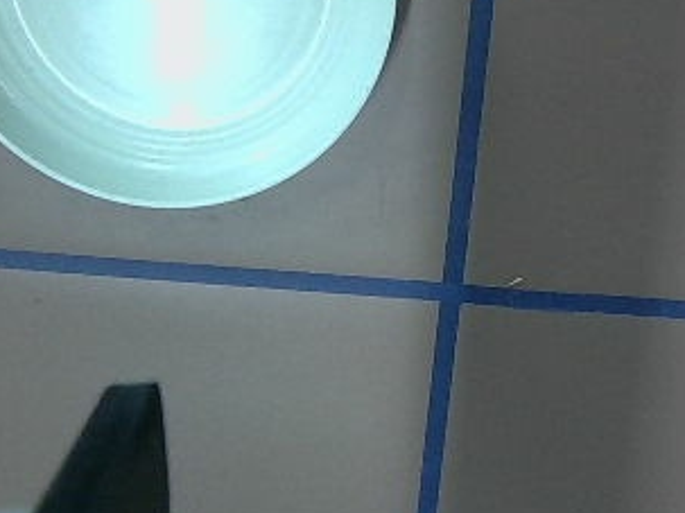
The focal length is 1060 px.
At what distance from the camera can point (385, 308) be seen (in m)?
0.506

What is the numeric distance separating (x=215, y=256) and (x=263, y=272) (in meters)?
0.023

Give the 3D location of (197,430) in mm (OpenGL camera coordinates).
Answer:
(-71, -85, -542)

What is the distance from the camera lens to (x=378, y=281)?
1.639 feet

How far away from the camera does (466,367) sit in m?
0.517

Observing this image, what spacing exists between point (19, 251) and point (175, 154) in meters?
0.097

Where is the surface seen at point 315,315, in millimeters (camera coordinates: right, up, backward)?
(-13, -27, -509)

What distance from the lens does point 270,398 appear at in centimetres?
53.1

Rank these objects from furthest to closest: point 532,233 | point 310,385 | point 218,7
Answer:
point 310,385, point 532,233, point 218,7

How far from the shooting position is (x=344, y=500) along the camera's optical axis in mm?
554

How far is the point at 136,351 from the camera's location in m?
0.525

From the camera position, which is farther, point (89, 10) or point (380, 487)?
point (380, 487)

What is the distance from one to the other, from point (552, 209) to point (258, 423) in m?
0.181

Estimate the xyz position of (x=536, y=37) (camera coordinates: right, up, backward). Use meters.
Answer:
(0.083, 0.094, -0.444)

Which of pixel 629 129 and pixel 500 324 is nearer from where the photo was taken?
pixel 629 129

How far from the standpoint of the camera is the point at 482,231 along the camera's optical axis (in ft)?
1.592

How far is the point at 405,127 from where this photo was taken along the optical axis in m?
0.466

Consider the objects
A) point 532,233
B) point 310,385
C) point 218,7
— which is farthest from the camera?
point 310,385

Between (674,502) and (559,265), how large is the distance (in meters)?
0.148

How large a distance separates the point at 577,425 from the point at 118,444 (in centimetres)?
42.6

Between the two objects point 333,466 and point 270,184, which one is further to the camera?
point 333,466

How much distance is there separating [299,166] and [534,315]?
138 millimetres

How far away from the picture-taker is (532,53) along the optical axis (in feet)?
1.467
